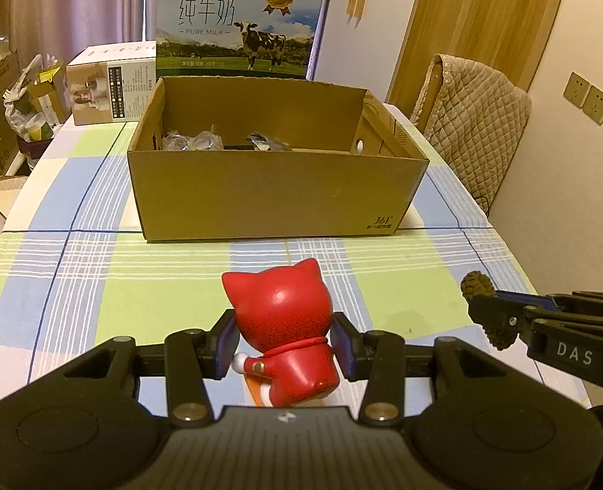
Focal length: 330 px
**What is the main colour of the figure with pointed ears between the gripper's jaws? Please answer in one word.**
Red

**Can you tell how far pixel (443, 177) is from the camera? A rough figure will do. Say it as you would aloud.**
Five hundred ninety-five millimetres.

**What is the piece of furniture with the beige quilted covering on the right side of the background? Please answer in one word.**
Chair

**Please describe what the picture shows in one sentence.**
A black gripper is positioned around a figure with pointed ears on a table covered with a checked cloth, with an open cardboard box behind it.

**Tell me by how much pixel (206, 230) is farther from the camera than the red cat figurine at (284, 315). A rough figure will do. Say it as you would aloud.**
Two hundred forty-three millimetres.

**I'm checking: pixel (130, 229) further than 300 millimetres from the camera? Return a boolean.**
True

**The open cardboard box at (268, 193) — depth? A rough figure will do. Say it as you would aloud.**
Three hundred forty-seven millimetres.

